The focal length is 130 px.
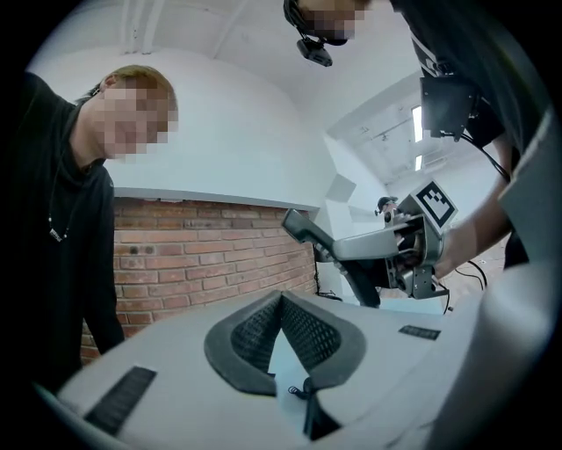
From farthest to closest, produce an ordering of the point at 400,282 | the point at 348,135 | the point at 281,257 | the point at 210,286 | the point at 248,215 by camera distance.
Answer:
the point at 348,135 → the point at 281,257 → the point at 248,215 → the point at 210,286 → the point at 400,282

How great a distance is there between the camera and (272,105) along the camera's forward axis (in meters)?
1.007

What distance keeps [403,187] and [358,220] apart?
14.485 feet

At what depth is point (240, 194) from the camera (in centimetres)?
62.5

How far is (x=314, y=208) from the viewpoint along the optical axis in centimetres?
102.7

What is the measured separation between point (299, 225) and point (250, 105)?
118.7cm

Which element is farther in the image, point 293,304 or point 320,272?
point 320,272

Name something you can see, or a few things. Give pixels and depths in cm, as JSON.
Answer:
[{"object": "handset", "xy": [306, 229], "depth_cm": 18.0}]

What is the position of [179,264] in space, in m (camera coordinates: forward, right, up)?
(0.507, -0.465, -0.181)

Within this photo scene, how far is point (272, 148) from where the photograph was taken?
84.3 centimetres

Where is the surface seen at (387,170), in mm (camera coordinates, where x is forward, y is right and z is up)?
(3578, 3551, 1857)

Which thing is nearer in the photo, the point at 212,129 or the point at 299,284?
the point at 212,129

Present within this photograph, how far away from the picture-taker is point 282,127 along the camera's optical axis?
3.238ft

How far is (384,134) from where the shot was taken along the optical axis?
206.0 centimetres

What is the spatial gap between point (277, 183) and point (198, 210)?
1.575ft

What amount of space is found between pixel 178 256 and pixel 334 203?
3.701ft

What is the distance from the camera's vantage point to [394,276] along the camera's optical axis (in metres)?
0.160

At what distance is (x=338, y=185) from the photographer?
3.294 feet
